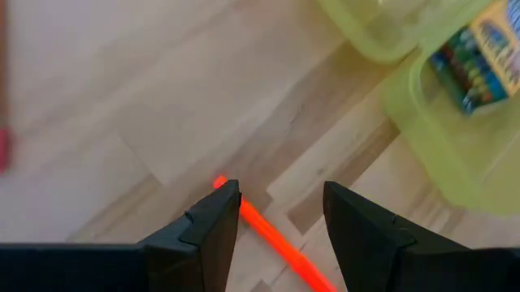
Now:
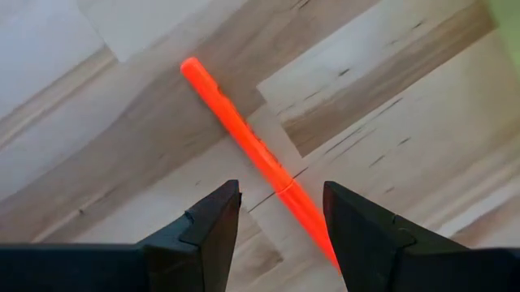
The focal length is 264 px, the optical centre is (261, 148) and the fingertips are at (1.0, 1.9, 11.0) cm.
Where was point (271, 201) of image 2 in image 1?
[286, 273]
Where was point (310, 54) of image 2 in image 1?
[298, 162]
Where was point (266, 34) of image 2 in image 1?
[268, 153]
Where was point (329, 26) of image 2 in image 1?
[307, 143]
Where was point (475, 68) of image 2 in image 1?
[395, 158]
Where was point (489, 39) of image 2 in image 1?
[398, 139]
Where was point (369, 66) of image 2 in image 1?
[335, 165]
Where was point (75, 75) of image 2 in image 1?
[126, 200]
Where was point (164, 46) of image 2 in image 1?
[197, 169]
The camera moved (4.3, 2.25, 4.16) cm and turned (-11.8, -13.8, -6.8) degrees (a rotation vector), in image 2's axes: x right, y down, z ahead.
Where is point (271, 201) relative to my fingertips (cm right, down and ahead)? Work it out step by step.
In image 1: (286, 273)
Lens distortion: small
Without the rotation = (286, 273) rotated by (11.8, 13.8, 6.8) degrees = (337, 221)
Parallax in x = 337 - 271 = 66 px
Pixels from centre = 337 - 261 = 76 px
Depth = (focal length * move right - pixels from centre * move ahead) / parallax = (264 * 4.3 - 76 * 4.16) / 66 = (1135.2 - 316.16) / 66 = 819.04 / 66 = 12.4 cm
Right of the camera = (x - centre x) * depth / focal length = (271 - 261) * 12.4 / 264 = 0.5 cm
Down from the camera = (y - centre y) * depth / focal length = (201 - 148) * 12.4 / 264 = 2.5 cm
Offset = (right, down, depth) - fingertips = (0.5, 2.5, 12.4) - (1.0, 1.9, 11.0) = (-0.5, 0.6, 1.4) cm
If I closed now, would that point be between the fingertips? maybe
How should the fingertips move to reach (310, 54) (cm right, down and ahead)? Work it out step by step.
In image 1: (298, 162)
Lens distortion: small
Without the rotation = (298, 162) rotated by (11.8, 13.8, 6.8) degrees = (368, 115)
Parallax in y = 115 - 54 = 61 px
Pixels from centre = 115 - 148 = -33 px
Depth = (focal length * move down - pixels from centre * move ahead) / parallax = (264 * 2.25 - (-33) * 4.16) / 61 = (594 - (-137.28)) / 61 = 731.28 / 61 = 12.0 cm
Right of the camera = (x - centre x) * depth / focal length = (310 - 261) * 12.0 / 264 = 2.2 cm
Down from the camera = (y - centre y) * depth / focal length = (54 - 148) * 12.0 / 264 = -4.3 cm
Offset = (right, down, depth) - fingertips = (2.2, -4.3, 12.0) - (1.0, 1.9, 11.0) = (1.2, -6.2, 1.0) cm
If I closed now, would that point be between the fingertips? no
